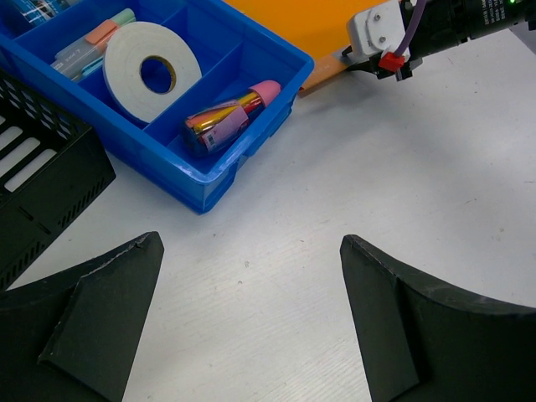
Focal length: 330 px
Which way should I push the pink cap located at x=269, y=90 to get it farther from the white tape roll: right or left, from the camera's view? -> right
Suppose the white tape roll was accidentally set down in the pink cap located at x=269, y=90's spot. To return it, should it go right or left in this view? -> left
